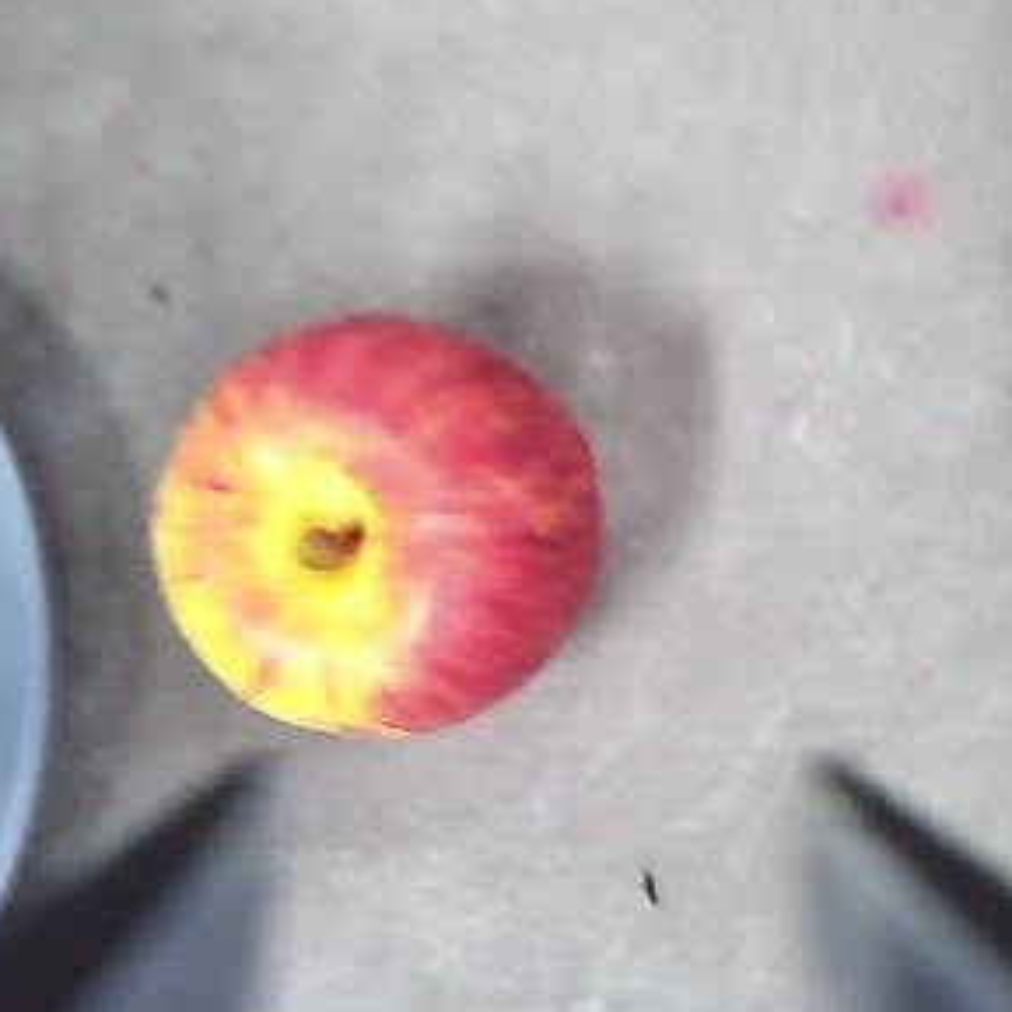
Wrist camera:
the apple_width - 71 millimetres
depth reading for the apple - 251 millimetres
